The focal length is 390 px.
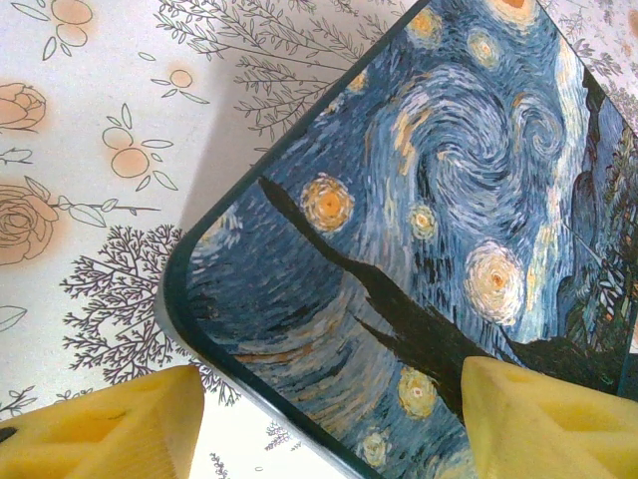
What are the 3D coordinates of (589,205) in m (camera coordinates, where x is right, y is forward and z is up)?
(0.095, 0.137, 0.012)

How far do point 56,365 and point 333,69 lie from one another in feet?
0.558

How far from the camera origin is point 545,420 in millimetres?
64

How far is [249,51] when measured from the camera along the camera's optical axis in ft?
0.573

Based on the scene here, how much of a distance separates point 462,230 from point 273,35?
13.6cm

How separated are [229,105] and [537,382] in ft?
0.484

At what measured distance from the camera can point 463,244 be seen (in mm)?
105

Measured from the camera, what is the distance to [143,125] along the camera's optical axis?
0.146 metres

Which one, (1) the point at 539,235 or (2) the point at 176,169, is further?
(2) the point at 176,169

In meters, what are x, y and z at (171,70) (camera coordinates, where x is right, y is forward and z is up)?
(-0.061, 0.156, 0.069)

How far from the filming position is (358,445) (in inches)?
3.22

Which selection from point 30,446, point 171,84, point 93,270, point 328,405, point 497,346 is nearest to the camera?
point 30,446

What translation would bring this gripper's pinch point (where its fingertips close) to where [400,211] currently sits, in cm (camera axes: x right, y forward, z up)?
(1.7, 0.3, 4.2)

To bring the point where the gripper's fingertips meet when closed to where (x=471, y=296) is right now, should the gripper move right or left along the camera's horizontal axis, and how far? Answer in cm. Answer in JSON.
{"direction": "right", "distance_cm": 3.8}

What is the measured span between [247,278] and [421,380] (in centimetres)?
4.8

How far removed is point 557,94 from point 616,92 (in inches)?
10.50

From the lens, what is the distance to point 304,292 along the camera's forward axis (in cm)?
8.2

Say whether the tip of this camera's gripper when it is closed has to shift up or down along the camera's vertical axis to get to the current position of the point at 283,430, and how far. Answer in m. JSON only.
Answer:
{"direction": "down", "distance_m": 0.037}

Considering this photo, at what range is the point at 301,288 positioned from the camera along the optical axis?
0.082 metres

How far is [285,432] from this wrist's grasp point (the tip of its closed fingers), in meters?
0.066

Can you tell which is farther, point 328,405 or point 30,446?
point 328,405

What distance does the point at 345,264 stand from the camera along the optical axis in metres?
0.087

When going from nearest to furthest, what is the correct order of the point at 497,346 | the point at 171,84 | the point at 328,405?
the point at 328,405 → the point at 497,346 → the point at 171,84

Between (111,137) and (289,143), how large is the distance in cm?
8.9

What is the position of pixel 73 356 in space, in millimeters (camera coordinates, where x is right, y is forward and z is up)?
(-79, 121, -37)

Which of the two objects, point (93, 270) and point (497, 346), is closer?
point (497, 346)

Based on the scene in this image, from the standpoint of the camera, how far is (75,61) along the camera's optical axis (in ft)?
0.459
